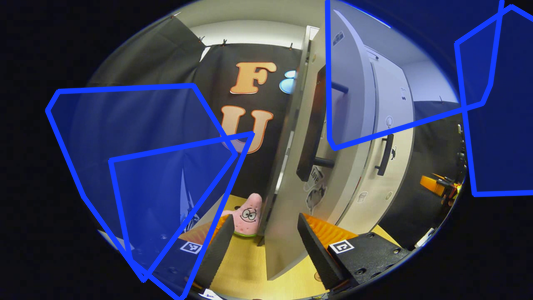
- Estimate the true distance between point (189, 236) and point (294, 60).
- approximately 106.3 cm
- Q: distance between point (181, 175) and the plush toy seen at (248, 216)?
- approximately 57.3 cm
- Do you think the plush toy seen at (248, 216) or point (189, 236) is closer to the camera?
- point (189, 236)
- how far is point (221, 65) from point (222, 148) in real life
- approximately 68.7 cm
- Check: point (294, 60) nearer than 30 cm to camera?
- no
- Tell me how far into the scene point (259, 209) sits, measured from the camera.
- approximately 47.1 cm
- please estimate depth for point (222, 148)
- approximately 81.5 cm
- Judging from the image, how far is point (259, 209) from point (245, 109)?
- approximately 63.4 cm
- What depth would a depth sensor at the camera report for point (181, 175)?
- approximately 73.0 cm
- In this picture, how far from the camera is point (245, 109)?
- approximately 77.4 cm
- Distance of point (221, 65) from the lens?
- approximately 72.7 cm
